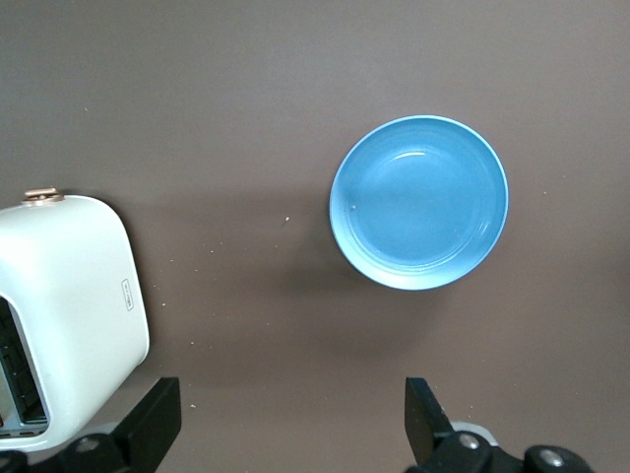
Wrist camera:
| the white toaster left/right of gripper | Left |
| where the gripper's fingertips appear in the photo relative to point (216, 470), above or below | Above |
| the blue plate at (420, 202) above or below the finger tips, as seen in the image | Above |
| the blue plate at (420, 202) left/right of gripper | Right |
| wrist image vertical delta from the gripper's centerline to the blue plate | 82 mm up |
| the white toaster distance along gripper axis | 184 mm |
